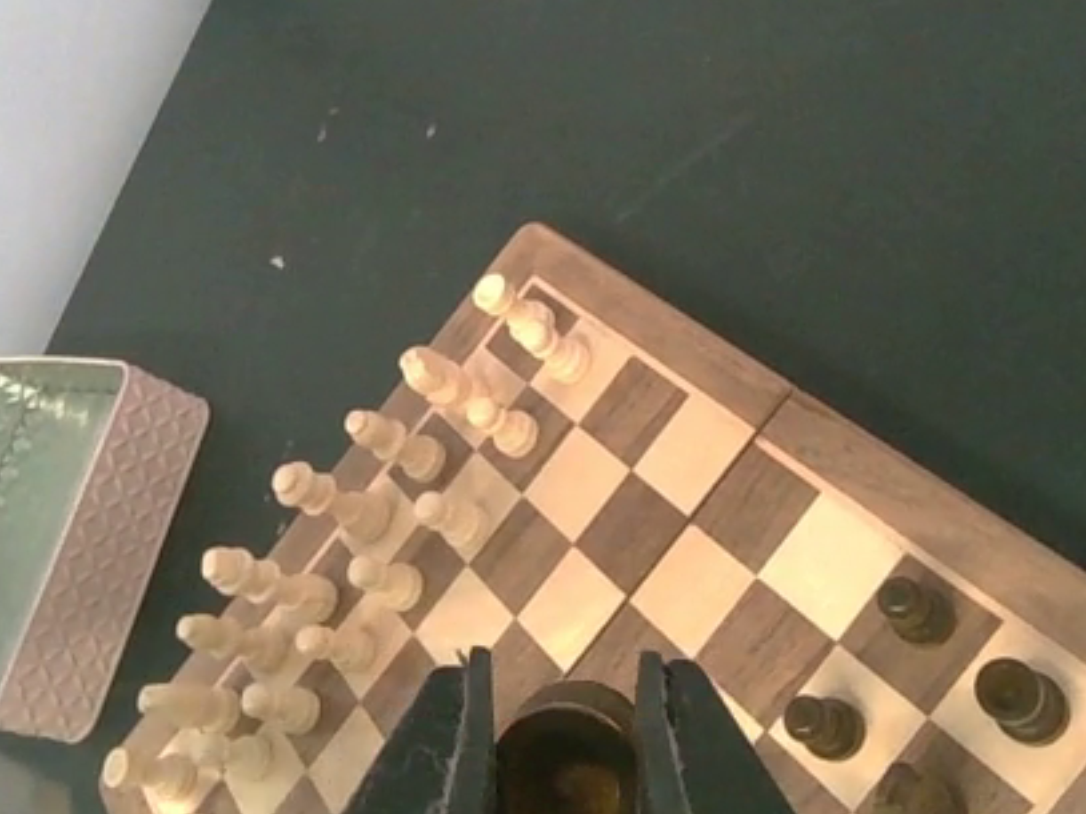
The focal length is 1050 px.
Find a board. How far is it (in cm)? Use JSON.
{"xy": [697, 513], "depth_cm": 31.8}
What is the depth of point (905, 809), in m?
0.247
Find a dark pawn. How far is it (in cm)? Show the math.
Pixel: (1025, 700)
Opposite edges: (999, 723), (1046, 676)
Apparent size = sqrt((1046 - 999)^2 + (723 - 676)^2) = 66 px
Real size ≈ 1.4 cm
Distance = focal length * real size / apparent size = 1050 * 1.4 / 66 = 22.3 cm
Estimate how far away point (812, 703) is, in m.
0.252
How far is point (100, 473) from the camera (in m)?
0.472
